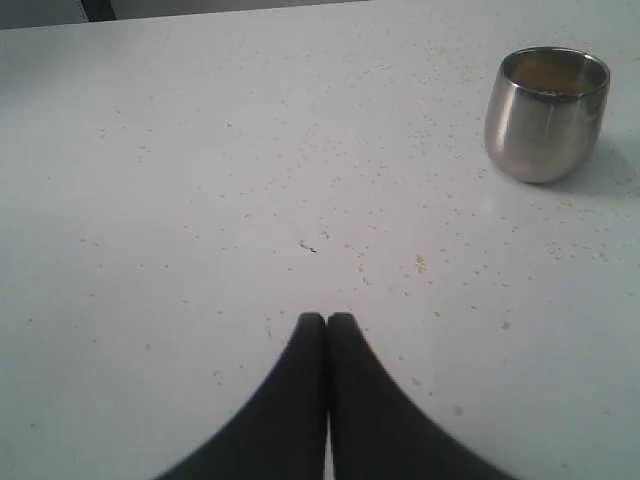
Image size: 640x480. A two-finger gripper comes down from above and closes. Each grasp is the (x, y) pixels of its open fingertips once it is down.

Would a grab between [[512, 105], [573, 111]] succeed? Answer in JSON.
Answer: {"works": false, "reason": "too_narrow"}

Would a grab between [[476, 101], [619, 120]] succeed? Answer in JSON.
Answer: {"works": true}

